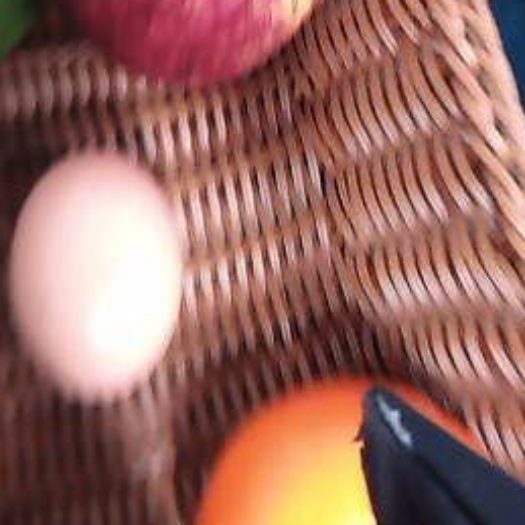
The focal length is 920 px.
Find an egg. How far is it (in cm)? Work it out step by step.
Pixel: (94, 280)
Edge pixels: (87, 400), (103, 153)
Span in the image = √((103 − 87)² + (400 − 153)²) = 248 px
Physical span ≈ 6.1 cm
Distance from the camera = focal length × physical span ÷ span in the image = 920 × 6.1 ÷ 248 = 22.6 cm
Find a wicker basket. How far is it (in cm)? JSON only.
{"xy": [359, 189], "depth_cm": 25.4}
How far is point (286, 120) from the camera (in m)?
0.267
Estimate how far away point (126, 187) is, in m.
0.227
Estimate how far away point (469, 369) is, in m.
0.233
